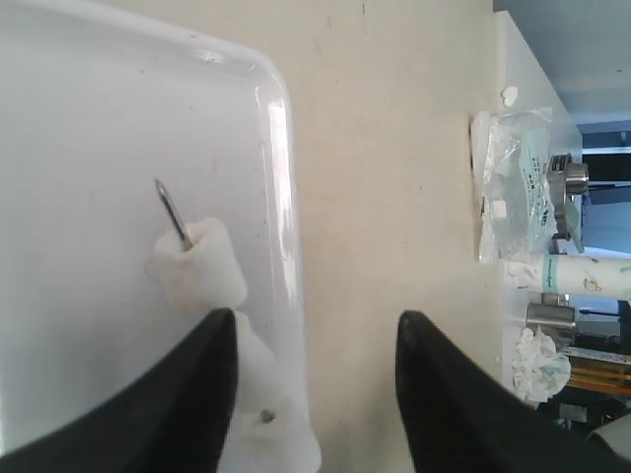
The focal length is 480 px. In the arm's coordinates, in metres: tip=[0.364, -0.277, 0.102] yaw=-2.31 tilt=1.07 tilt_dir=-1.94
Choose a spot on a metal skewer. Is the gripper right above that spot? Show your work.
Metal skewer: at (163, 192)
Spot straight below the gripper: (60, 297)
Error right in the picture: about 0.045 m
Error up in the picture: about 0.037 m
Picture right, in the arm's axes = (cos(yaw), sin(yaw)) = (cos(-2.31), sin(-2.31)) = (-0.674, -0.739)
Picture up, in the arm's axes = (-sin(yaw), cos(yaw)) = (0.739, -0.674)
Move = error right * picture right + error up * picture up = 0.045 * (-0.674, -0.739) + 0.037 * (0.739, -0.674) = (-0.003, -0.058) m
Target = tip + move = (0.364, -0.277) + (-0.003, -0.058) = (0.361, -0.335) m
Length of the move = sqrt((-0.003)^2 + (-0.058)^2) = 0.058 m
Lined up (within 0.02 m)? 0.058 >= 0.02, so no
